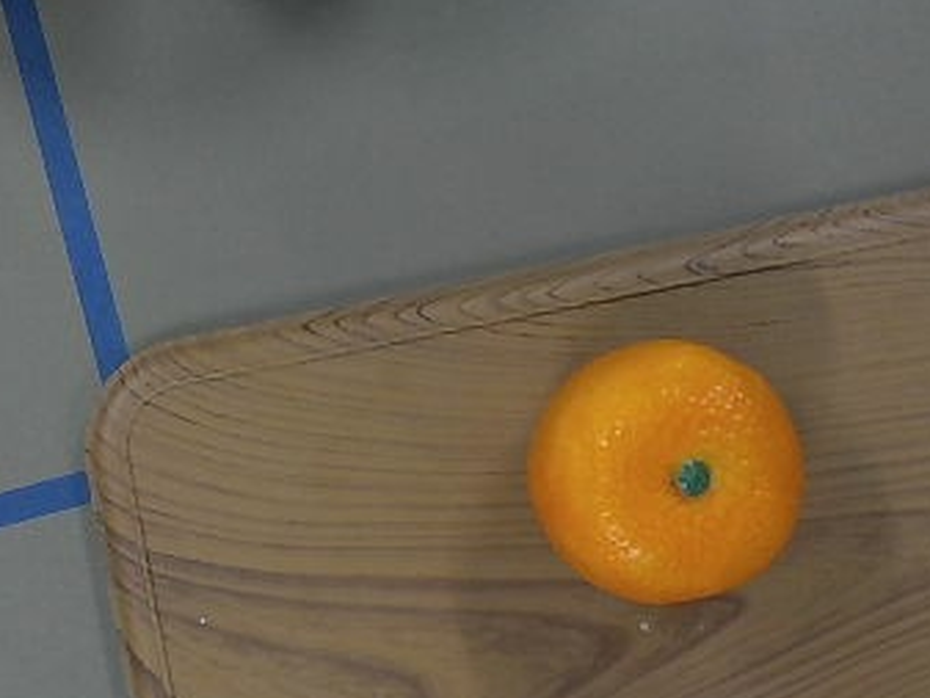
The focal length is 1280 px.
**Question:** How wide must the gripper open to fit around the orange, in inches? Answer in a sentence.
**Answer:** The width across the orange works out to 2.8 inches.

